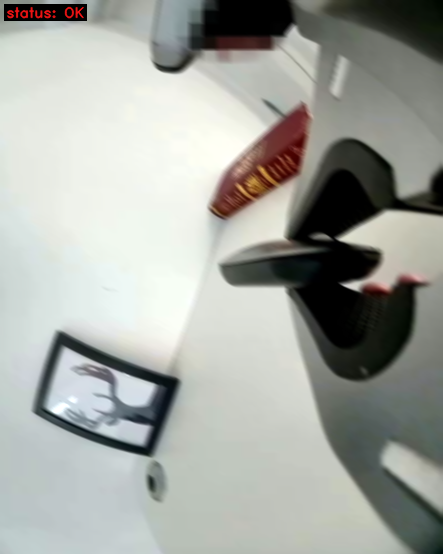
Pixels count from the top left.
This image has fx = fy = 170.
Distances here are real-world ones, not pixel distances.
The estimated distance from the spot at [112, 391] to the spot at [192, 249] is two hundred ninety-eight millimetres.
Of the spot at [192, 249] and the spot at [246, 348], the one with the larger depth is the spot at [192, 249].
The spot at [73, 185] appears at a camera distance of two hundred fourteen millimetres.
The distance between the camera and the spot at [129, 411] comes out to two hundred seven millimetres.
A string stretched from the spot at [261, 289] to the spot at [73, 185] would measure three hundred seventy-four millimetres.
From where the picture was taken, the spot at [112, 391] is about two hundred three millimetres away.
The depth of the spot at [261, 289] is two hundred seventeen millimetres.
